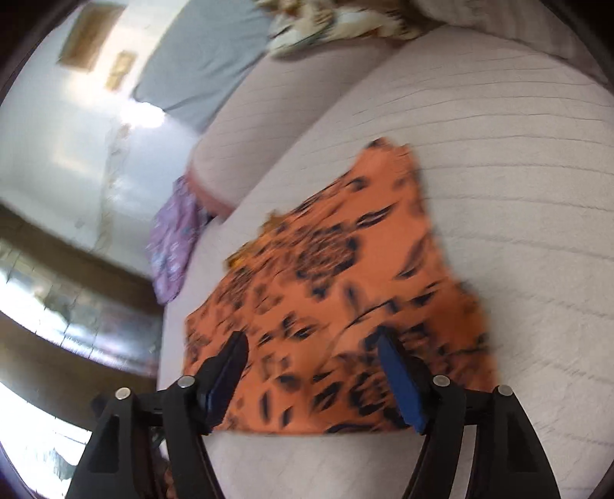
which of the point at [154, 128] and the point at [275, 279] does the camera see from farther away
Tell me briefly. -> My answer is the point at [154, 128].
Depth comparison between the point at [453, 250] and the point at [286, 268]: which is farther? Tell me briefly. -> The point at [286, 268] is the more distant one.
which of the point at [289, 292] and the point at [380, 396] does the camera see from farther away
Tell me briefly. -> The point at [289, 292] sits farther back.
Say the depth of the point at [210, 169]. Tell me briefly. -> 56.9 cm or so.
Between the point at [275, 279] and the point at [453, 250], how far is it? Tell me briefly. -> Roughly 17.3 cm in a straight line.
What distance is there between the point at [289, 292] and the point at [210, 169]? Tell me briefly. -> Approximately 52.5 cm.
